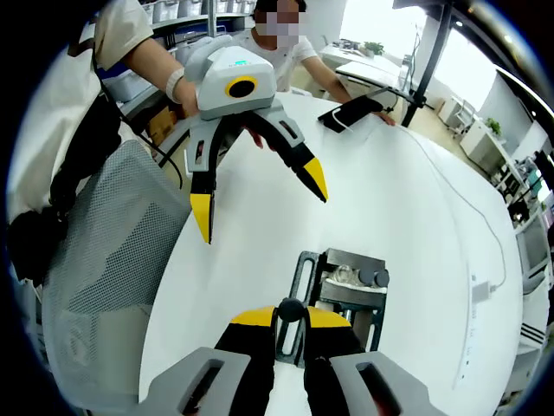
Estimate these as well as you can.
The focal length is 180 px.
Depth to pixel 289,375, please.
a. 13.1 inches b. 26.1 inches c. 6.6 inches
c.
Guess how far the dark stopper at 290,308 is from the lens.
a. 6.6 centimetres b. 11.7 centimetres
b.
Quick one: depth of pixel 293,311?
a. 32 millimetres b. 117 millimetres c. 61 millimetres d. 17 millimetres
b.
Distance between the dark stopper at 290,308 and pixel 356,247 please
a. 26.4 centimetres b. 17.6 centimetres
b.
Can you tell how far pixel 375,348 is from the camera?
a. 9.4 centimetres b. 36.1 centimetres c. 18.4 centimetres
c.
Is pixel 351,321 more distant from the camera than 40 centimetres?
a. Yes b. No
b.
